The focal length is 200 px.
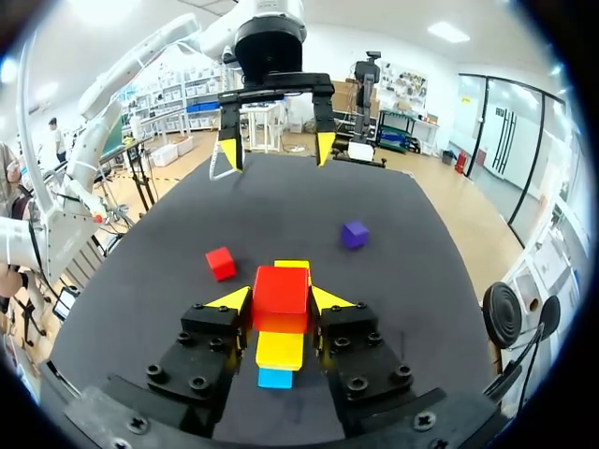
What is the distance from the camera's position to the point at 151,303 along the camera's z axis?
207 mm

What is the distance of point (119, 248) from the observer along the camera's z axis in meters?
0.278

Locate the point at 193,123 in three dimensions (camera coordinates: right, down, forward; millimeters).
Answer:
(-2268, -2305, 4023)

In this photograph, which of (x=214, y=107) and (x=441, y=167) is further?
(x=214, y=107)

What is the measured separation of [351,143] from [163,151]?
106.35 inches

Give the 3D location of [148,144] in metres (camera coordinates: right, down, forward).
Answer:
(-3.140, -1.668, 3.459)

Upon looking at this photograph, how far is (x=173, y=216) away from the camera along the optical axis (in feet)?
1.179

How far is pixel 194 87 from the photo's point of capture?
11.442 ft

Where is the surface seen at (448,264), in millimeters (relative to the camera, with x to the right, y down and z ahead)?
(298, 85, 266)

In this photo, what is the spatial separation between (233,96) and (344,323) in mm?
241

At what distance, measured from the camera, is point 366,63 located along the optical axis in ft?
5.447

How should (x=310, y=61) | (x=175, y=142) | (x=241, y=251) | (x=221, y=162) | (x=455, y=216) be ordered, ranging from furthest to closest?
1. (x=310, y=61)
2. (x=175, y=142)
3. (x=455, y=216)
4. (x=221, y=162)
5. (x=241, y=251)

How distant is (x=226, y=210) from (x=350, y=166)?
0.391m

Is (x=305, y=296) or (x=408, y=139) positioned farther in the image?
(x=408, y=139)

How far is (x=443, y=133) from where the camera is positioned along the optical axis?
10.675 feet

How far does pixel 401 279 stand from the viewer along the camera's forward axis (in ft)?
0.831

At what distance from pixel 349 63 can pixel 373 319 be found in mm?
4478

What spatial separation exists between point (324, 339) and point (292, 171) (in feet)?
1.573

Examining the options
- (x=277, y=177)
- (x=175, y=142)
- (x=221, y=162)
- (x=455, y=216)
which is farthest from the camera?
(x=175, y=142)

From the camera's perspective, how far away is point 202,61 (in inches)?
121.50

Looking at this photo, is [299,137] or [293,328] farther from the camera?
[299,137]

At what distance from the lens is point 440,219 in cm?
37.1

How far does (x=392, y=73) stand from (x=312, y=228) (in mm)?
4524
